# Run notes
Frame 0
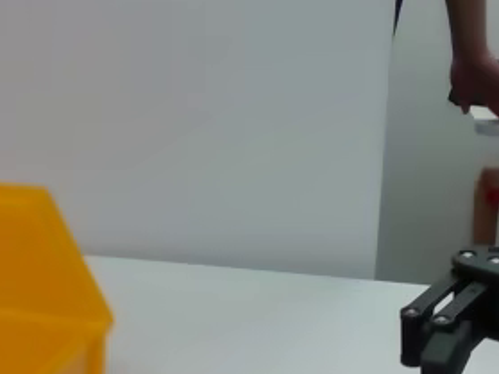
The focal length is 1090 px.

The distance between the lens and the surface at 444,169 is 279 centimetres.
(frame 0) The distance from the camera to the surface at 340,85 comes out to 79 centimetres.
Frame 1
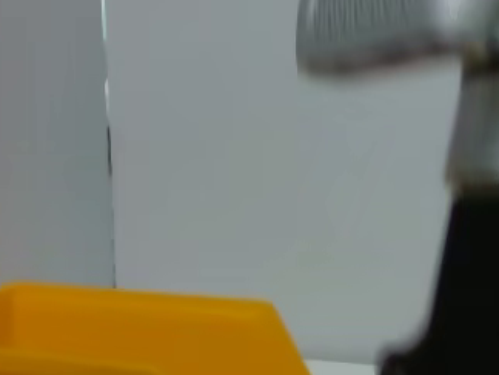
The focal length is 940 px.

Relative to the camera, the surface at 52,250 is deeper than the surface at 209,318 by 24 centimetres.
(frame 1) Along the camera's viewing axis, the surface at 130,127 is 88 centimetres out.
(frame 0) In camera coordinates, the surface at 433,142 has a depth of 278 centimetres.
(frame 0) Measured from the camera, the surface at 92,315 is 51 centimetres away.
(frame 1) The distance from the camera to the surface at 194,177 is 87 centimetres.
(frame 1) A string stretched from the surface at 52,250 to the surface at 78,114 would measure 13 centimetres.
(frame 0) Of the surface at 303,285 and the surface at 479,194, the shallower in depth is the surface at 303,285.
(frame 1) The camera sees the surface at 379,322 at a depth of 84 centimetres.
